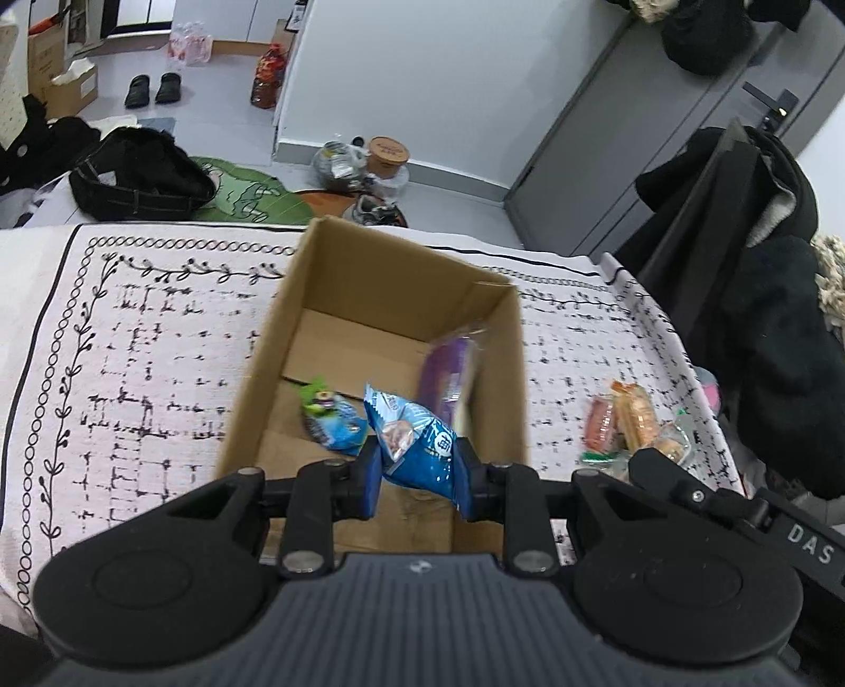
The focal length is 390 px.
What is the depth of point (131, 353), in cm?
24.0
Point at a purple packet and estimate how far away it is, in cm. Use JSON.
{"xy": [449, 370], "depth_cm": 27.4}
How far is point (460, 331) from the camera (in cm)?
30.4
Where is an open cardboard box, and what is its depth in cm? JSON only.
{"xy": [509, 348], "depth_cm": 25.7}
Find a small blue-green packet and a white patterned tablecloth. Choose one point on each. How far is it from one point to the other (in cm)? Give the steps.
Small blue-green packet: at (330, 415), depth ≈ 24.8 cm
White patterned tablecloth: at (132, 360), depth ≈ 23.8 cm
Offset in the image plane ≈ 16.2 cm
Depth offset = 24.8 − 23.8 = 1.0 cm
Distance = √(offset in the image plane² + depth offset²) = √(16.2² + 1.0²) = 16.2 cm
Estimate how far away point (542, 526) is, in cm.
7.1
